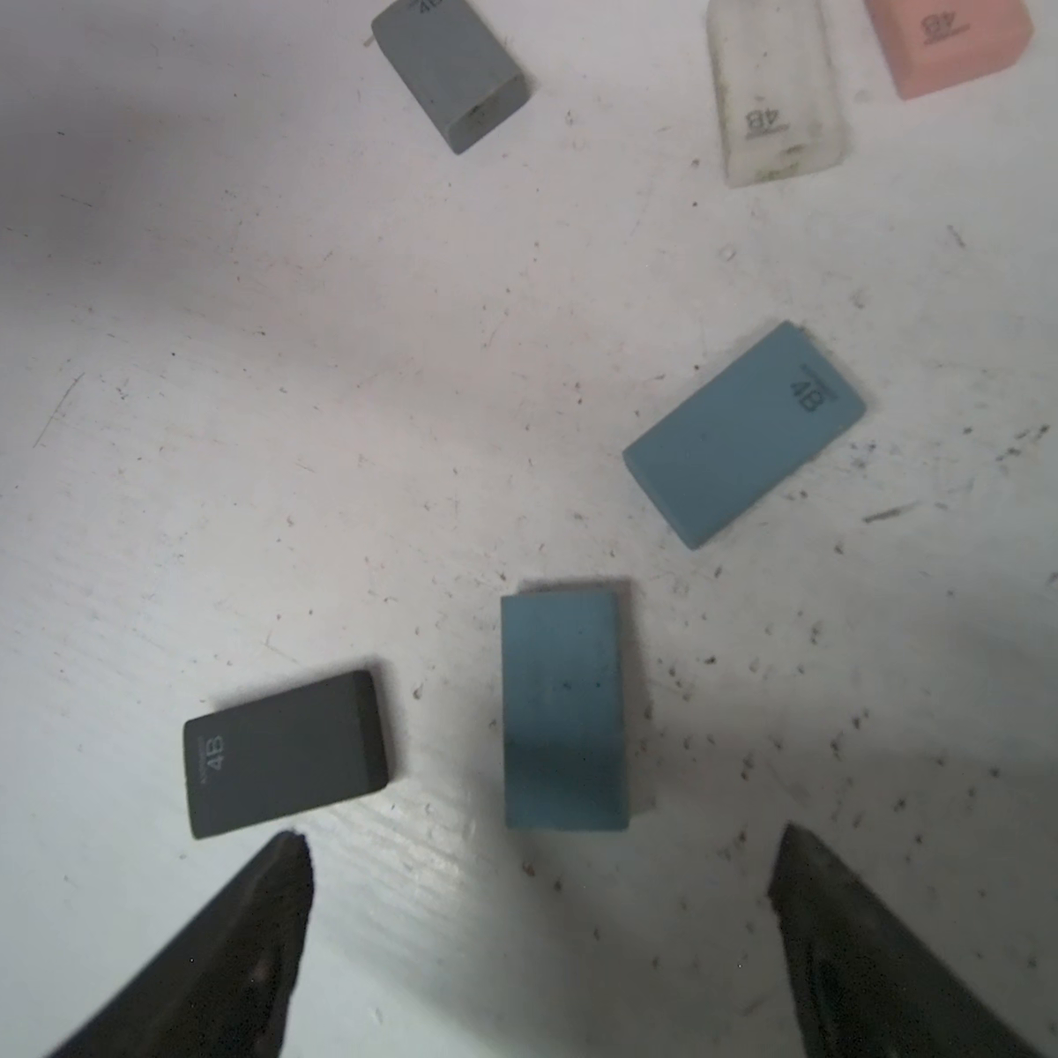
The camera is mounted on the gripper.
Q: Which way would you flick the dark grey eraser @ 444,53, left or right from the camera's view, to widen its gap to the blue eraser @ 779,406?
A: left
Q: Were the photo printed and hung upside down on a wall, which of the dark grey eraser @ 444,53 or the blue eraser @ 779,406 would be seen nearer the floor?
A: the dark grey eraser
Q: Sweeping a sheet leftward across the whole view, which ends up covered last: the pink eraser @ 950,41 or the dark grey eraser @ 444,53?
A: the dark grey eraser
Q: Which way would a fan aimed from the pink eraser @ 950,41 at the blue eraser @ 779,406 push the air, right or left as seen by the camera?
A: left
